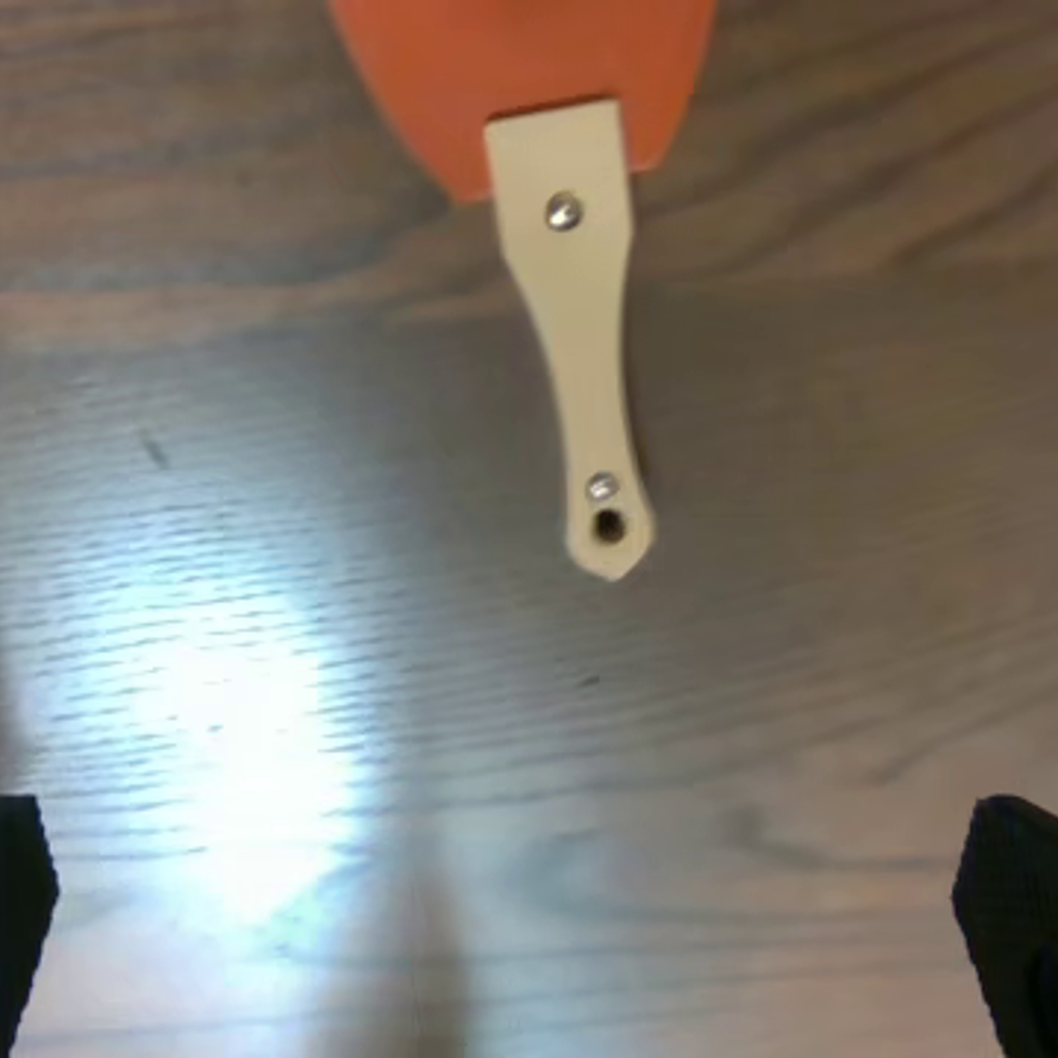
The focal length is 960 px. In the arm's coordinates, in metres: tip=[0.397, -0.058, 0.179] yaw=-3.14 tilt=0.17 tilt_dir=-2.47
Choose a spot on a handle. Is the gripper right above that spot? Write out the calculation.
Handle: at (553, 148)
Spot straight below the gripper: (412, 437)
Error right in the image ≈ 0.035 m
Error up in the image ≈ 0.076 m
Image right, in the arm's axes = (cos(yaw), sin(yaw)) = (cos(-3.14), sin(-3.14)) = (-1.000, -0.002)
Image up, in the arm's axes = (-sin(yaw), cos(yaw)) = (0.002, -1.000)
Move = error right × image right + error up × image up = 0.035 × (-1.000, -0.002) + 0.076 × (0.002, -1.000) = (-0.035, -0.076) m
New position = tip + move = (0.397, -0.058) + (-0.035, -0.076) = (0.362, -0.134) m
Length of the move = √((-0.035)² + (-0.076)²) = 0.084 m
Lined up (within 0.02 m)? 0.084 ≥ 0.02, so no
